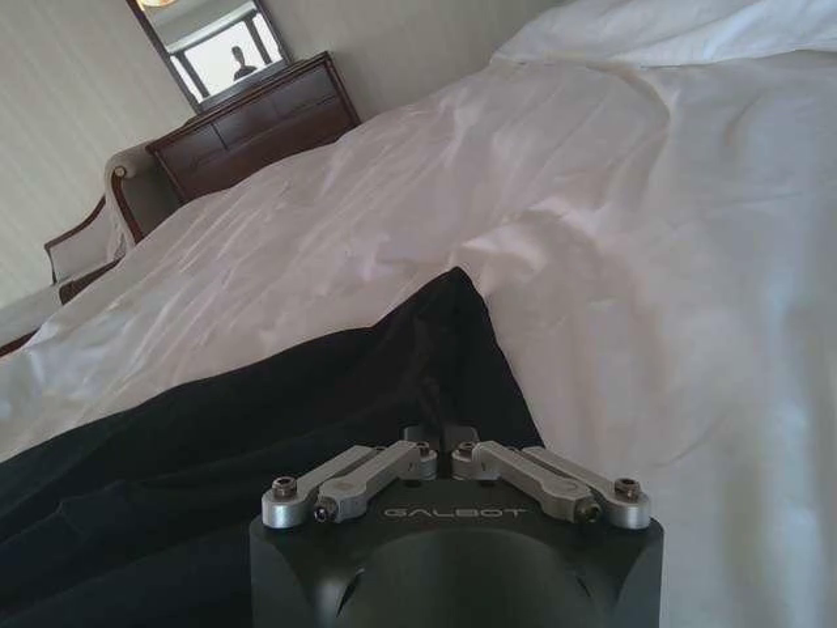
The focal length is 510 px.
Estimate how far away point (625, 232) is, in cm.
36.5
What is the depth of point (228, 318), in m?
0.57
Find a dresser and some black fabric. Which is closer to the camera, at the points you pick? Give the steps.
Dresser: at (297, 110), depth ~ 285.4 cm
Black fabric: at (126, 513), depth ~ 28.7 cm
Comparison: 28.7 < 285.4
Answer: black fabric
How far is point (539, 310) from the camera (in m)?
0.35
